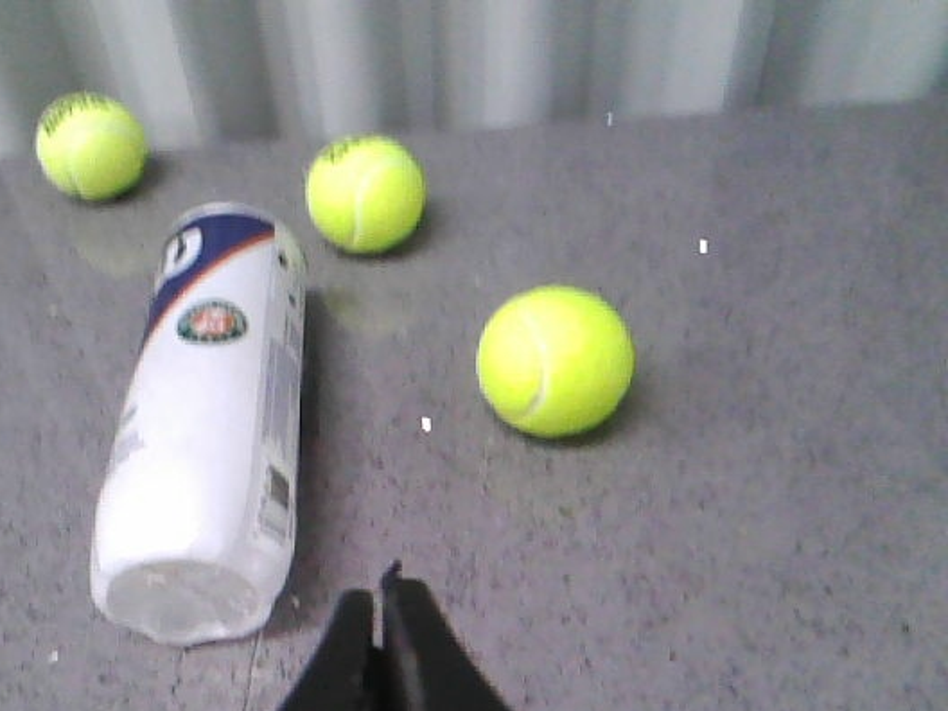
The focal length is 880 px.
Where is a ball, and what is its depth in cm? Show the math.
Position in the image: (555, 351)
Opposite edges: (476, 361), (632, 361)
Size in pixels = 632 - 476 = 156 px
Real size ≈ 6.6 cm
Depth = focal length · real size / size in pixels = 880 · 6.6 / 156 = 37.2 cm
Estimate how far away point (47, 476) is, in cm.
41.5
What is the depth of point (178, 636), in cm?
33.6
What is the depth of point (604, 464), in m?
0.39
